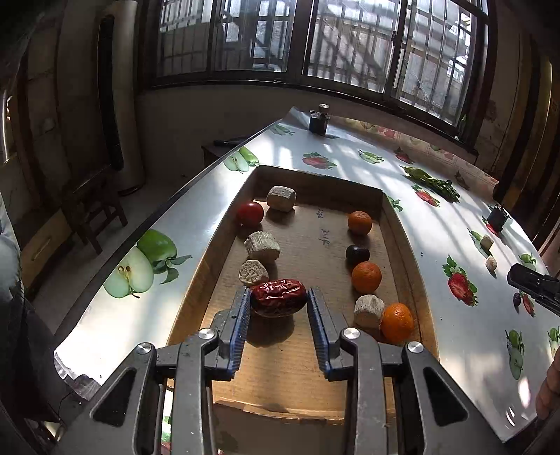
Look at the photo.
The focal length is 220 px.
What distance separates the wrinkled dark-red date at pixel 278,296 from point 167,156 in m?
1.89
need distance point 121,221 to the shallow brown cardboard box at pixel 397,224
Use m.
1.58
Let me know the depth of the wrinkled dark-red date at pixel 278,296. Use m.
0.12
